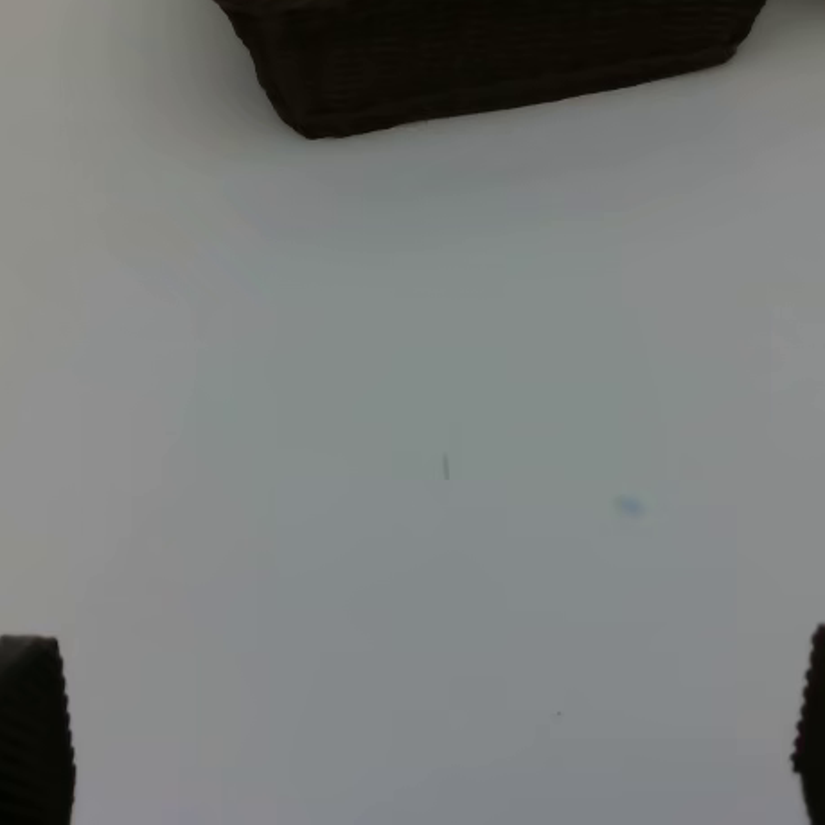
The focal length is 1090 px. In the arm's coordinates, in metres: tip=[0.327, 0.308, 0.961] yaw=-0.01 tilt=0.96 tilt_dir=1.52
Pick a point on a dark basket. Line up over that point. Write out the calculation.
Dark basket: pixel (500, 44)
Spot straight below the gripper: below the picture
Gap right in the picture: about 0.058 m
Gap up in the picture: about 0.374 m
Picture right, in the arm's axes = (cos(yaw), sin(yaw)) = (cos(-0.01), sin(-0.01)) = (1.000, -0.010)
Picture up, in the arm's axes = (-sin(yaw), cos(yaw)) = (0.010, 1.000)
Move = gap right * picture right + gap up * picture up = 0.058 * (1.000, -0.010) + 0.374 * (0.010, 1.000) = (0.062, 0.373) m
Goal = tip + move = (0.327, 0.308) + (0.062, 0.373) = (0.389, 0.681) m
Length of the move = sqrt(0.062^2 + 0.373^2) = 0.378 m
Lined up to begin with (within 0.02 m)? 0.378 >= 0.02, so no
